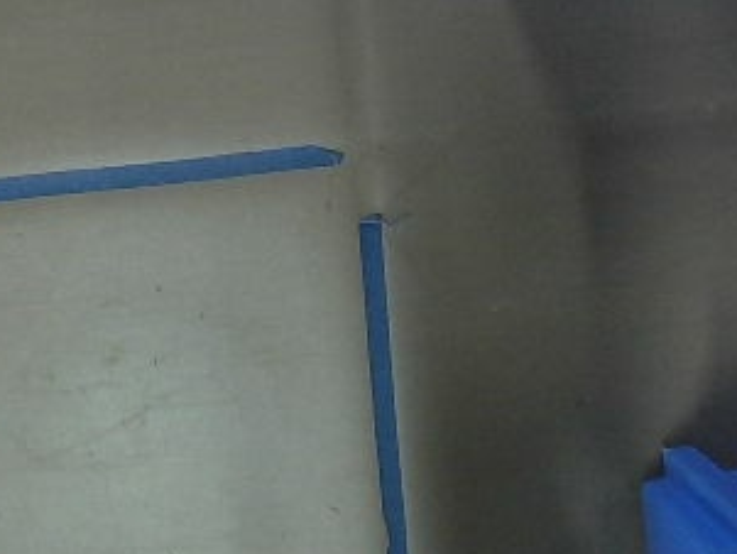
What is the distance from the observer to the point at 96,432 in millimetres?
509

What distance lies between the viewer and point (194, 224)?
50.0 centimetres

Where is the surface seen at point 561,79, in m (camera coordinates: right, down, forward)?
(0.081, -0.082, 0.496)

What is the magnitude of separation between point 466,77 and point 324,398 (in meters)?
0.152

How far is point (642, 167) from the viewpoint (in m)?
0.501

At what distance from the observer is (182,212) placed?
1.639 feet

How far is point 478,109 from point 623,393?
0.141 meters

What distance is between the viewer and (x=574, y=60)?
496mm

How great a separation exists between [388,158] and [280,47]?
65mm

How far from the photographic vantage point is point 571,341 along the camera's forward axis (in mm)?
508

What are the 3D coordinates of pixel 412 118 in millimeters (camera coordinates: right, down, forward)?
(18, -67, 497)

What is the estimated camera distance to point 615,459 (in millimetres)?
515

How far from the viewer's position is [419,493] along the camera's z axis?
1.688 ft

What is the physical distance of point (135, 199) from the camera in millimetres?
498

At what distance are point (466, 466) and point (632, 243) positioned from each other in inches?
4.81

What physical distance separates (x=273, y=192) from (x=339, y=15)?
3.10 inches

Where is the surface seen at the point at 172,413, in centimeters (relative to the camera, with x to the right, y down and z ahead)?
(-8.9, 6.2, 50.9)

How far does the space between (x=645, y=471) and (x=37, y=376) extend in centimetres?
27.9
